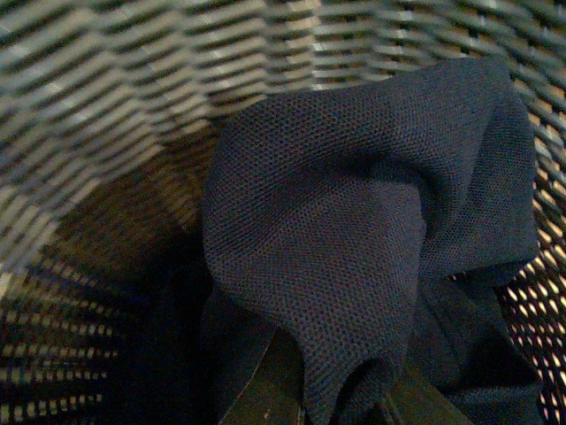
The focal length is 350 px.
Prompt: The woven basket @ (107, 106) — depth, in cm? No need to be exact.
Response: ~16 centimetres

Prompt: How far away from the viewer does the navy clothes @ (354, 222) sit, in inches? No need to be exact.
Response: ~3 inches

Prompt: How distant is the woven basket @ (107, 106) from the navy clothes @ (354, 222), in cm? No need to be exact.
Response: ~13 centimetres

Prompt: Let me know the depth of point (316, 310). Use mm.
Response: ~67 millimetres

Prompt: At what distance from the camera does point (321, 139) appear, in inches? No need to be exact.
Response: ~3 inches

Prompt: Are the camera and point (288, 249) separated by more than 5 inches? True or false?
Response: false

